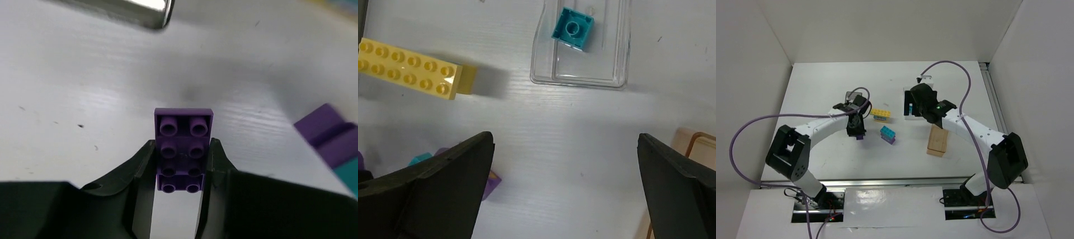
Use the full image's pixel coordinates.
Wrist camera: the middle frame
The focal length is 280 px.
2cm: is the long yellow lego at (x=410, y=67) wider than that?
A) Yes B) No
A) Yes

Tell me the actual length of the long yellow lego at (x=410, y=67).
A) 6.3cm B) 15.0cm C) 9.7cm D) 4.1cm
C) 9.7cm

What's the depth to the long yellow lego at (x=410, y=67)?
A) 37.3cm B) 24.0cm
B) 24.0cm

